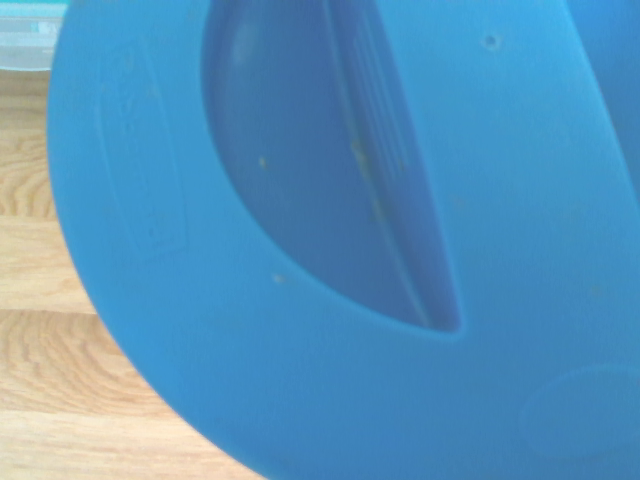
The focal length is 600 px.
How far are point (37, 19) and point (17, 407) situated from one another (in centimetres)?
19.8

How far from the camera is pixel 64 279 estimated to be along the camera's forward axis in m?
0.33

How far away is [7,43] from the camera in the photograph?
31.3 centimetres

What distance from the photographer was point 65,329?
1.051ft

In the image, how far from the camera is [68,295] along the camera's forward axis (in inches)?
12.77

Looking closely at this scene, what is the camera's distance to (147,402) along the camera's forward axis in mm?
315

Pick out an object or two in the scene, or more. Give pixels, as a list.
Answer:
- blue lid (329, 250)

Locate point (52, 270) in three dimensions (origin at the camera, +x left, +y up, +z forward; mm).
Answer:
(144, -19, 327)

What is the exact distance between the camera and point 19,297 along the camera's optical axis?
323mm

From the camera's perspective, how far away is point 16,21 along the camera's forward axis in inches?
12.15

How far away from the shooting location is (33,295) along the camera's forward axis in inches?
12.74

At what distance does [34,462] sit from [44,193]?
14.0cm

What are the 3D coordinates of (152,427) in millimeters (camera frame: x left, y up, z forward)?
(86, -99, 312)

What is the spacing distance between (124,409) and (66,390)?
3.1 cm

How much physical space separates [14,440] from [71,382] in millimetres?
38
